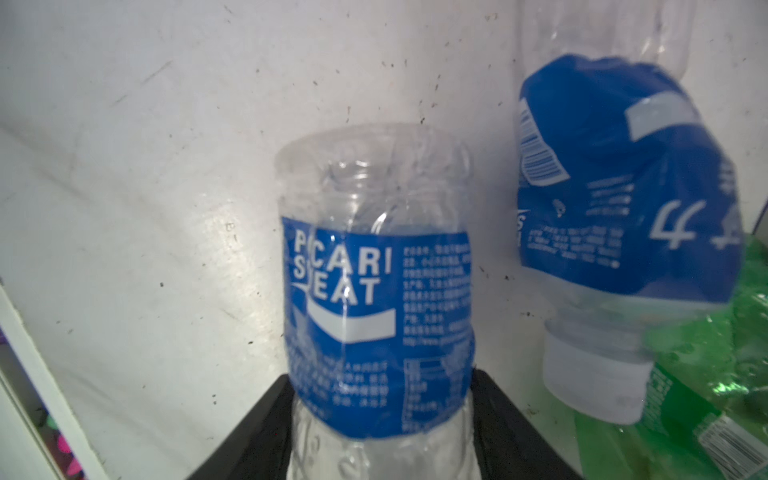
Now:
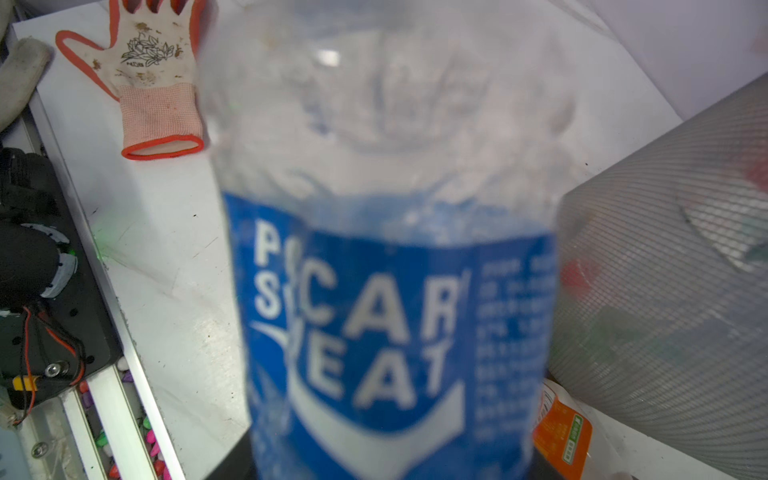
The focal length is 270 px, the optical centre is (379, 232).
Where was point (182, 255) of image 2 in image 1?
[87, 95]
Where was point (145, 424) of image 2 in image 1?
[49, 424]
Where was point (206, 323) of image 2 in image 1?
[154, 257]
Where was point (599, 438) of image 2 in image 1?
out of view
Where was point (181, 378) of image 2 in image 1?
[109, 358]
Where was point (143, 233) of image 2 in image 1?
out of view
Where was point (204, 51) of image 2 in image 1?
out of view
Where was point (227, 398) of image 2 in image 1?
[205, 402]
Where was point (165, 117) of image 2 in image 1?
out of view
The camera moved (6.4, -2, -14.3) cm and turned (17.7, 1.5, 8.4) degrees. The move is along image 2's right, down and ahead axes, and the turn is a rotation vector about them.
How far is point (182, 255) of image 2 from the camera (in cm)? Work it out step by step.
In image 1: (87, 95)
Lens distortion: small, but non-square pixels can throw off triangulation
Depth ≈ 25.3 cm
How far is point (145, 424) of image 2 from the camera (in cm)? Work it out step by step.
In image 1: (49, 424)
Lens distortion: small, but non-square pixels can throw off triangulation
Depth ≈ 22.4 cm
